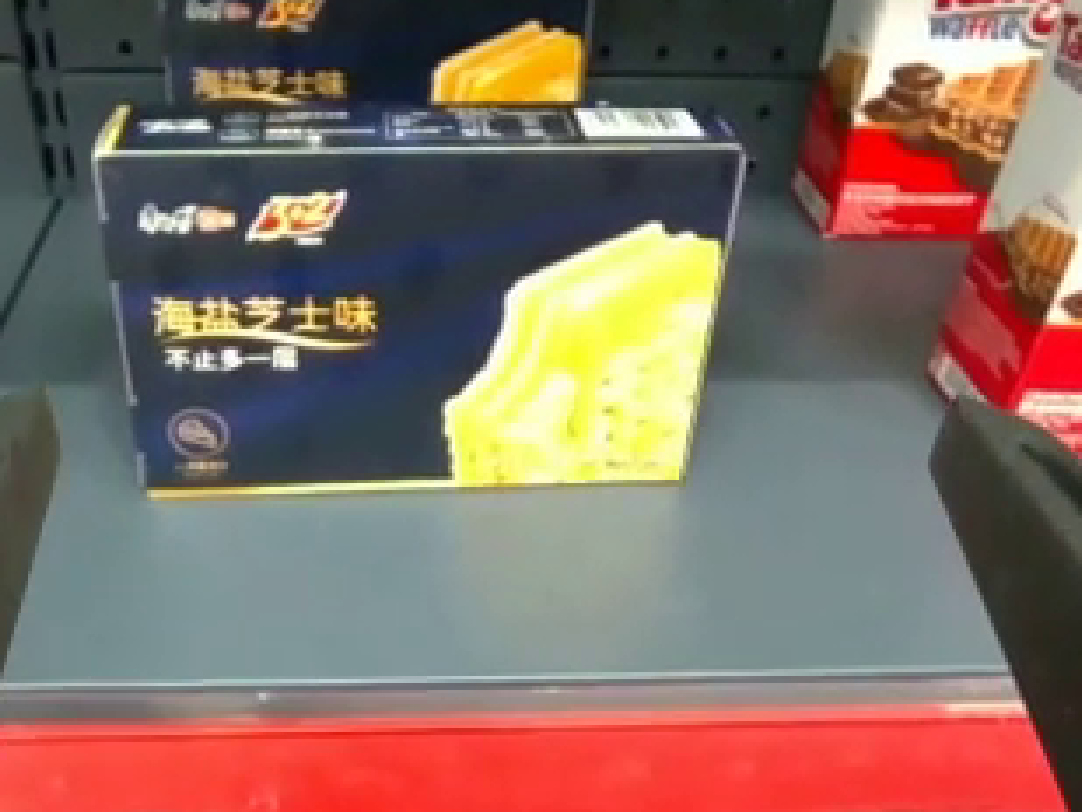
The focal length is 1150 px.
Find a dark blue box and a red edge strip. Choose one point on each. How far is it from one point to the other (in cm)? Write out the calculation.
Dark blue box: pixel (414, 274), depth ≈ 28.7 cm
Red edge strip: pixel (859, 782), depth ≈ 27.9 cm
Gap across the image ≈ 16.6 cm
Depth gap = 28.7 - 27.9 = 0.8 cm
Distance = sqrt(gap across the image^2 + depth gap^2) = sqrt(16.6^2 + 0.8^2) = 16.6 cm
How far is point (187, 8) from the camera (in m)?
0.410
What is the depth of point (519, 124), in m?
0.284
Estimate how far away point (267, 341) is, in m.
0.295
